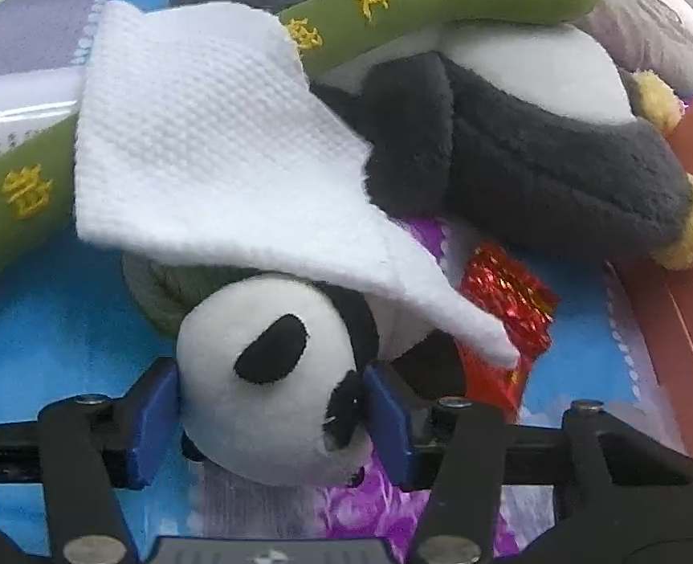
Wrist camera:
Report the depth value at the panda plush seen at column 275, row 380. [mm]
The camera is 136 mm from the panda plush seen at column 275, row 380.

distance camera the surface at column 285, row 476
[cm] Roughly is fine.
Estimated at 14 cm.

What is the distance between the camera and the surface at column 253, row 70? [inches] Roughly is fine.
Approximately 8 in.

